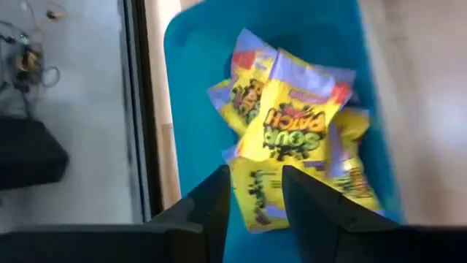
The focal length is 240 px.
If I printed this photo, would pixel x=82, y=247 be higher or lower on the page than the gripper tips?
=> lower
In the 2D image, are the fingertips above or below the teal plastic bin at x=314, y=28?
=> below
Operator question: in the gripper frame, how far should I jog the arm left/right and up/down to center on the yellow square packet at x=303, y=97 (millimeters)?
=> right by 33; up by 26
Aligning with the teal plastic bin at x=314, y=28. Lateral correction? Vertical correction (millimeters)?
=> right by 50; up by 70
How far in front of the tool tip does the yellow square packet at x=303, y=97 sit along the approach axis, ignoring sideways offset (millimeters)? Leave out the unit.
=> 51
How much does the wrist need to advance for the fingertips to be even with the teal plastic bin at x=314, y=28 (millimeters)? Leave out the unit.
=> 101
